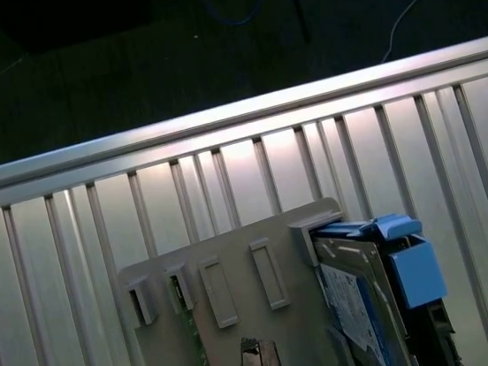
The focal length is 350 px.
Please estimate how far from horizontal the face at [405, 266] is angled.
approximately 5 degrees
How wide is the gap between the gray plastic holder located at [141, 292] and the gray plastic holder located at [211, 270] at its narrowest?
approximately 1.7 inches
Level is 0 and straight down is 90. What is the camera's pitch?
approximately 82 degrees
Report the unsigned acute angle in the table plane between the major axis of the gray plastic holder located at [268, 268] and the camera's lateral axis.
approximately 69 degrees
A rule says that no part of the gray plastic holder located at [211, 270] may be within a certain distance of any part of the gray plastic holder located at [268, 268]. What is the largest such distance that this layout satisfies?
approximately 1.1 inches
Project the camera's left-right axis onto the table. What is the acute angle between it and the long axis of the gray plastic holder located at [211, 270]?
approximately 71 degrees
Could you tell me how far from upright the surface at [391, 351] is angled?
approximately 0 degrees
